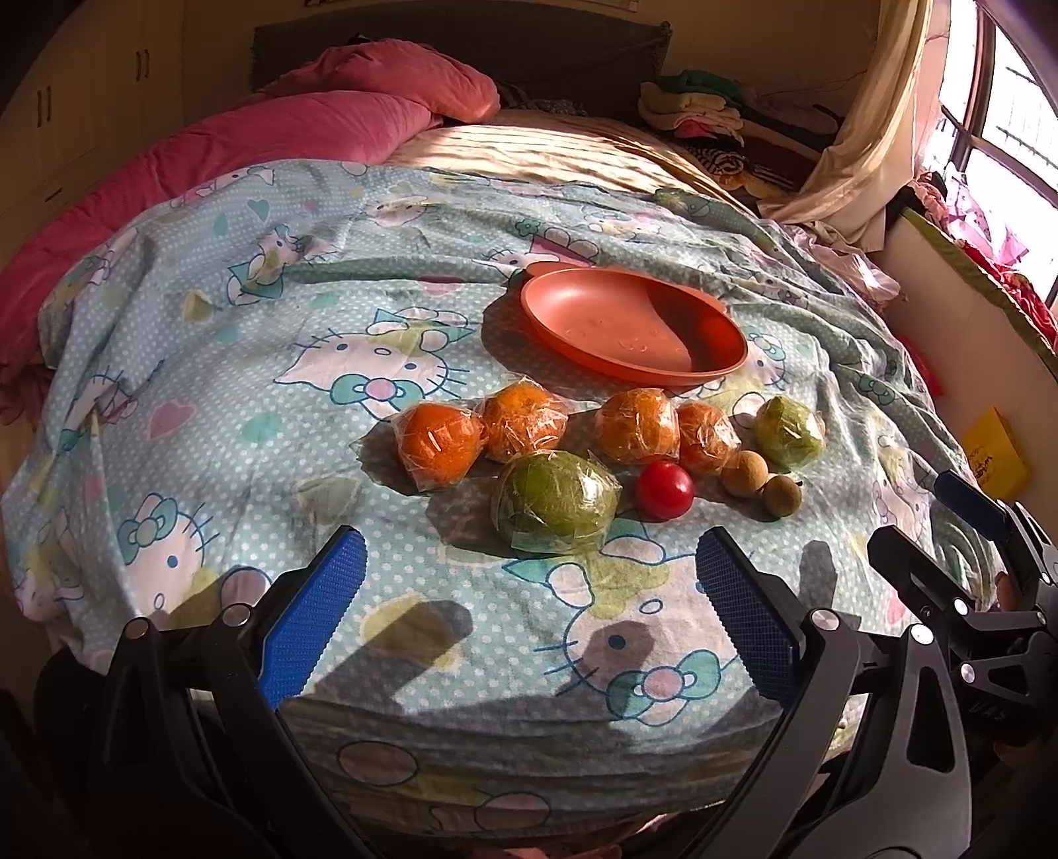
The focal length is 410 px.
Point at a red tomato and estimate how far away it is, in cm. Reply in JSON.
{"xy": [665, 489], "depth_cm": 18.4}
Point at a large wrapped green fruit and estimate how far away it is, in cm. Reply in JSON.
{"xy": [556, 503], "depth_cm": 15.5}
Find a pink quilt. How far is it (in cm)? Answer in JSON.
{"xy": [278, 139], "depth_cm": 35.0}
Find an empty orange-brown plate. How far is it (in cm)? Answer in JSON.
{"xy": [635, 324], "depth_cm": 29.0}
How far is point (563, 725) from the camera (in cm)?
12.5
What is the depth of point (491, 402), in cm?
19.0
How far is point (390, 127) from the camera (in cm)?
55.1
